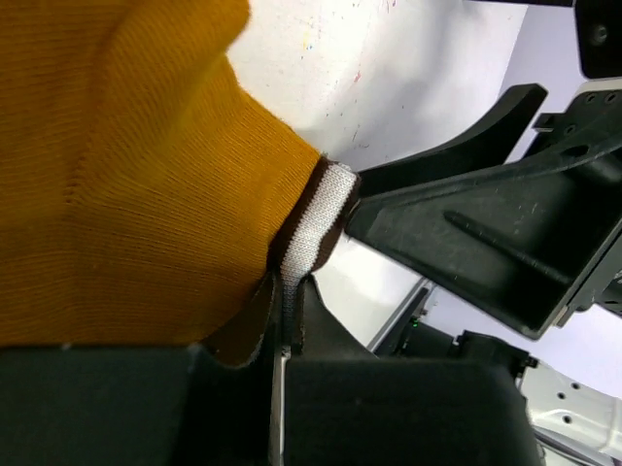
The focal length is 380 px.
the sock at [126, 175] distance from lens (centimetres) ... 7.9
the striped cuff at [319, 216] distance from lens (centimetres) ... 13.9
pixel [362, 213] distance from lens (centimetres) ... 12.9
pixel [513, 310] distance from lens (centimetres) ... 14.4
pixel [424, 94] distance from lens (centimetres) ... 26.4
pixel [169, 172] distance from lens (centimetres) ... 9.0
